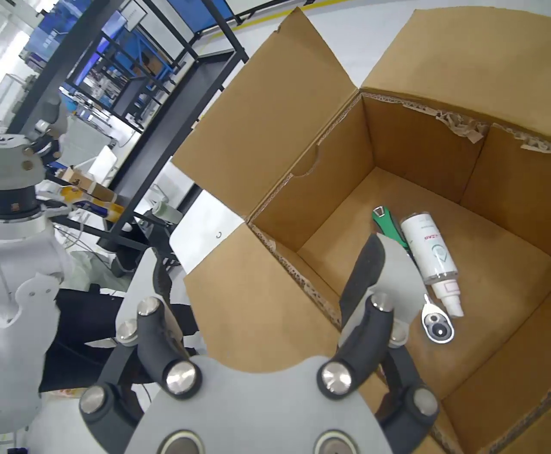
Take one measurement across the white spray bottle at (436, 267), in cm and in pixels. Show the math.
True size: about 13.9 cm
Opposite edges: (413, 213), (459, 317)
Size in pixels = sqrt((459 - 413)^2 + (317 - 213)^2) = 114 px
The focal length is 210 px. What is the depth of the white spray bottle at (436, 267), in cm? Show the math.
Depth = focal length * true size / size in pixels = 210 * 13.9 / 114 = 25.6 cm
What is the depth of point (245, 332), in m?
0.218
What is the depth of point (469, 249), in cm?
27.5
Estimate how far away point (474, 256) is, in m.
0.270
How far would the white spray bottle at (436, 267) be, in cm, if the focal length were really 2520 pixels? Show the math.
Depth = focal length * true size / size in pixels = 2520 * 13.9 / 114 = 307.3 cm
